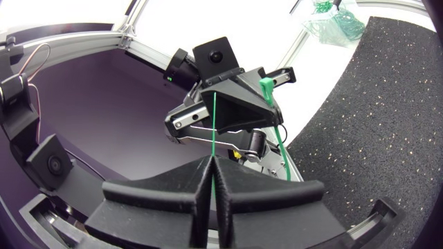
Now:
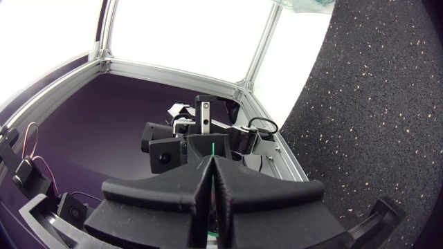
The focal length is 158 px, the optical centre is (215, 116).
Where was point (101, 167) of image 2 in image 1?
[85, 145]
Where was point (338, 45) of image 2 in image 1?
[357, 77]
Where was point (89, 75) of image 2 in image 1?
[107, 44]
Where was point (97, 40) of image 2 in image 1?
[126, 14]
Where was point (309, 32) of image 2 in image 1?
[331, 62]
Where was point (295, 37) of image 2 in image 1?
[316, 64]
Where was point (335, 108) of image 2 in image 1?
[347, 131]
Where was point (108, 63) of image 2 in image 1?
[129, 40]
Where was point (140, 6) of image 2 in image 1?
out of view
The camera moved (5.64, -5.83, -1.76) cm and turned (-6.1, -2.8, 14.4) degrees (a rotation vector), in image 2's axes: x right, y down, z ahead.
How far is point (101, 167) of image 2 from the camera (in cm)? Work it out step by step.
Same point in image 1: (85, 145)
Lens distortion: too large to triangulate
Estimated depth ≈ 113.4 cm
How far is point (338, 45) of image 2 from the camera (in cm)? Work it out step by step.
Same point in image 1: (357, 77)
Lens distortion: too large to triangulate
Estimated depth ≈ 27.3 cm
